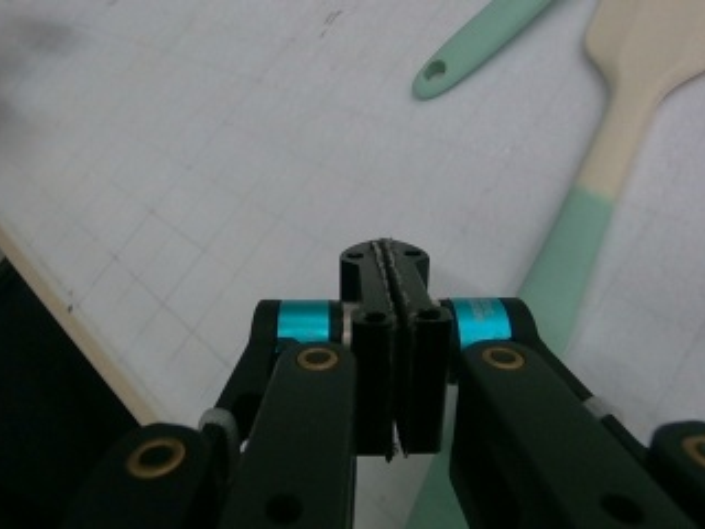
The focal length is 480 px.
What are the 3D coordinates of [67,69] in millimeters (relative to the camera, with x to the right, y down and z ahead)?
(-176, -120, 284)

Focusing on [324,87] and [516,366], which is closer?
[516,366]

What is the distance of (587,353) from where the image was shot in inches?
4.28

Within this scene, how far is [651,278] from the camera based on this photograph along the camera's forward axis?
0.364 ft

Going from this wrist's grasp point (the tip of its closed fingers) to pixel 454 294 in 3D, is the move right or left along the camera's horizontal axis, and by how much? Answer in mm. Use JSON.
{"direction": "right", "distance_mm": 23}

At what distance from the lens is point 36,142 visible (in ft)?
0.842

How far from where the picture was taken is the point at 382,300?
0.271 feet

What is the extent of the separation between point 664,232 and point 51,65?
0.344 meters

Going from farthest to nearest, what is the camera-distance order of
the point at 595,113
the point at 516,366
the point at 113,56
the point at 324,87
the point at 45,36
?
the point at 45,36 > the point at 113,56 > the point at 324,87 > the point at 595,113 > the point at 516,366

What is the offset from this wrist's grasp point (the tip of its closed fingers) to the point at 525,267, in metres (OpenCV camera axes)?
(0.040, -0.005, 0.010)

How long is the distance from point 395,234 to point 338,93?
0.069m

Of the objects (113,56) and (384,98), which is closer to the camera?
(384,98)

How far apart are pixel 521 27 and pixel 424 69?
0.032 meters

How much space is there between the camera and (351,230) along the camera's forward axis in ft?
0.486

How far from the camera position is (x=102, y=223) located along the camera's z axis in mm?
199

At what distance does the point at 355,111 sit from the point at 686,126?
0.097 metres

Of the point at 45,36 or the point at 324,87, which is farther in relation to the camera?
the point at 45,36

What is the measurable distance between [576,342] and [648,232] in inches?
1.26

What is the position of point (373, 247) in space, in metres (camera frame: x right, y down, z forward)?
(0.004, -0.003, 0.102)

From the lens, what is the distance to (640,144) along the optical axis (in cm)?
12.6

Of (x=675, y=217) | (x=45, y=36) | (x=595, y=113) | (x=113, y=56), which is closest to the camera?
(x=675, y=217)

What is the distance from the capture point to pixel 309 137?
174 mm

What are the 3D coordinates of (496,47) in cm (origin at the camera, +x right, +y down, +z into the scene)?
(4.6, -7.0, 15.6)

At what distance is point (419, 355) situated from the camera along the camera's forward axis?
75 millimetres

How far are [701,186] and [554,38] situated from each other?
6.7cm

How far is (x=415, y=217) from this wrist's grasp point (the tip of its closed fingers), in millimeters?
38

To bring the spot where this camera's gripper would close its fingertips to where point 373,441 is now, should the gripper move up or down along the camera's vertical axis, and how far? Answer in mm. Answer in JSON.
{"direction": "down", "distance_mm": 24}
